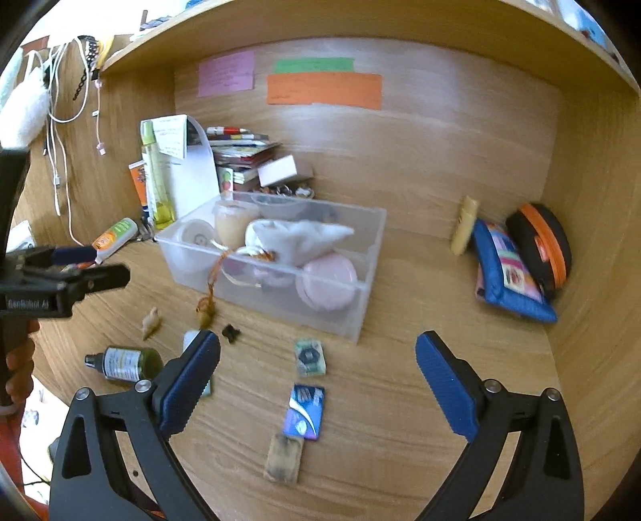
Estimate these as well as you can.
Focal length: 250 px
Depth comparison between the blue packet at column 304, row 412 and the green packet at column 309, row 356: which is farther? Probably the green packet.
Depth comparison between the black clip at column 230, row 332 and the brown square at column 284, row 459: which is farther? Probably the black clip.
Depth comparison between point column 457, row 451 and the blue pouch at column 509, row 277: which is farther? Probably the blue pouch at column 509, row 277.
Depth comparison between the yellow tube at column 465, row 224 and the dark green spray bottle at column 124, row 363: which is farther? Probably the yellow tube.
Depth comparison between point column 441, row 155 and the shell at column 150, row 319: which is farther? Probably point column 441, row 155.
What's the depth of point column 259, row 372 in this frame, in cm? That's 20.9 cm.
